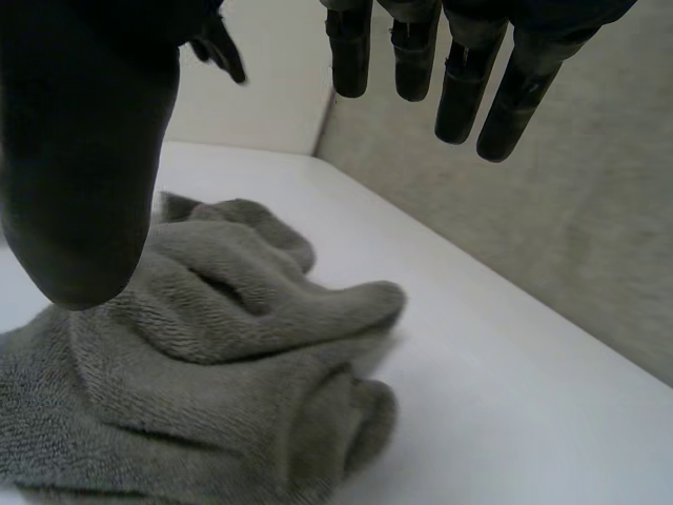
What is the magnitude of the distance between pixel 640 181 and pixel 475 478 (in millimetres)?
441

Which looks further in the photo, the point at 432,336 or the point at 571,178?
the point at 571,178

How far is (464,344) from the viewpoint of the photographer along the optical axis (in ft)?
1.542

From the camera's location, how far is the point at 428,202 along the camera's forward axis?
2.538 ft

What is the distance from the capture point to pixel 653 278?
1.716 ft

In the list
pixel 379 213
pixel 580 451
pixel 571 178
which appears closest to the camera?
pixel 580 451

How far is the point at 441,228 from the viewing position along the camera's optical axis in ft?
2.473

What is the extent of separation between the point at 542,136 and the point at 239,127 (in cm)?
56.3

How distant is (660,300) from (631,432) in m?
0.193

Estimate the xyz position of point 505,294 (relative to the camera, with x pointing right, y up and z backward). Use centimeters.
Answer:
(25.8, -6.7, -61.9)

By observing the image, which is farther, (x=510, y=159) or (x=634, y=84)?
(x=510, y=159)

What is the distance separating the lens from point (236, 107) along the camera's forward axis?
82.4 centimetres

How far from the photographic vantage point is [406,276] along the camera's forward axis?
1.892ft

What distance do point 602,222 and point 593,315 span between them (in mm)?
130

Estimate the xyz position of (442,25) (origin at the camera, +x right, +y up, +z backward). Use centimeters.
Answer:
(19.2, 39.3, -72.3)

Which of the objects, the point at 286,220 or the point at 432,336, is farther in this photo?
the point at 286,220

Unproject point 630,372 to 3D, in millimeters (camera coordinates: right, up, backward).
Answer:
(375, -156, -517)

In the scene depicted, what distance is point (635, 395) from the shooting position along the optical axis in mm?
478

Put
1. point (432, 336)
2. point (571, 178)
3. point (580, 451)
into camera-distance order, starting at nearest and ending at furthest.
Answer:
point (580, 451) → point (432, 336) → point (571, 178)

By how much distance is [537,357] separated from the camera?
19.35 inches

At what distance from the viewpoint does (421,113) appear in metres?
0.772

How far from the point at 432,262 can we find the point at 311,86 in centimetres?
49.3

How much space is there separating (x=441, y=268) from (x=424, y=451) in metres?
0.340
